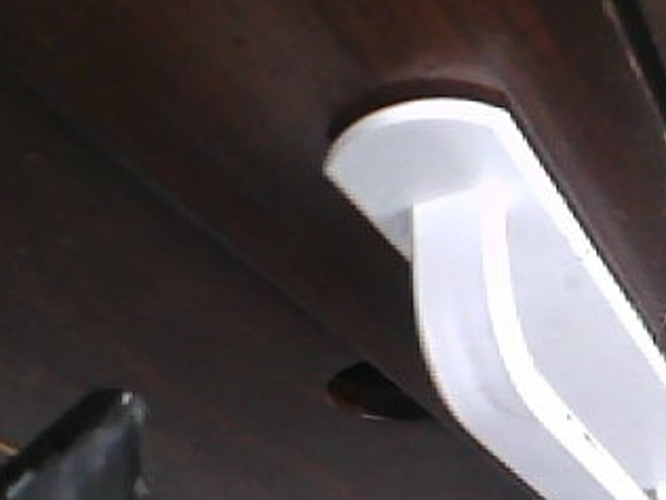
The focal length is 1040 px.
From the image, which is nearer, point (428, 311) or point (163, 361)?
point (428, 311)

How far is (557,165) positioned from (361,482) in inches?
6.30

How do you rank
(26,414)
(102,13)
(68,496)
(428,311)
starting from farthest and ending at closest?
(26,414), (428,311), (102,13), (68,496)

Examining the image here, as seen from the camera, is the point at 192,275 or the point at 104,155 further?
the point at 192,275

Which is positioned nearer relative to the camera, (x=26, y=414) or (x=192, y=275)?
(x=192, y=275)

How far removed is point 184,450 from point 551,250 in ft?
0.45

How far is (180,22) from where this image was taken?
13.7 centimetres

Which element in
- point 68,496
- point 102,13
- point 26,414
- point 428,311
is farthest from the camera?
point 26,414

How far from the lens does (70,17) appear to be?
5.39 inches

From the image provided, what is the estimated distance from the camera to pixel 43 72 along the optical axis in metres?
0.15

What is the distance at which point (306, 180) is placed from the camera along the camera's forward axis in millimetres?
167

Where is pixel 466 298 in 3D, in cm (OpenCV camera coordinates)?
(2.0, 0.7, 15.5)

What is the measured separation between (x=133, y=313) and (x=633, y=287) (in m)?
0.10

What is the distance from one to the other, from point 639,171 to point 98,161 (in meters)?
0.09

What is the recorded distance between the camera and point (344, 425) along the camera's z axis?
0.852 ft

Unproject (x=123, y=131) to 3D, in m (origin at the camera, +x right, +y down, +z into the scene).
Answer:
(-0.031, -0.018, 0.157)

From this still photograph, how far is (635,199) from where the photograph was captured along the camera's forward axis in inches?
6.71

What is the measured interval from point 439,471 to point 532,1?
0.19m

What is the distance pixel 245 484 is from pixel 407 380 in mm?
85

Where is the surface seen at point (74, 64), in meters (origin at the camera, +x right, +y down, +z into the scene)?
(-0.035, -0.025, 0.144)

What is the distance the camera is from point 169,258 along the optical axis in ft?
0.62

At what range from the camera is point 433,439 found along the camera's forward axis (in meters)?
0.27

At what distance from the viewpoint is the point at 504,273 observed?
0.517 ft
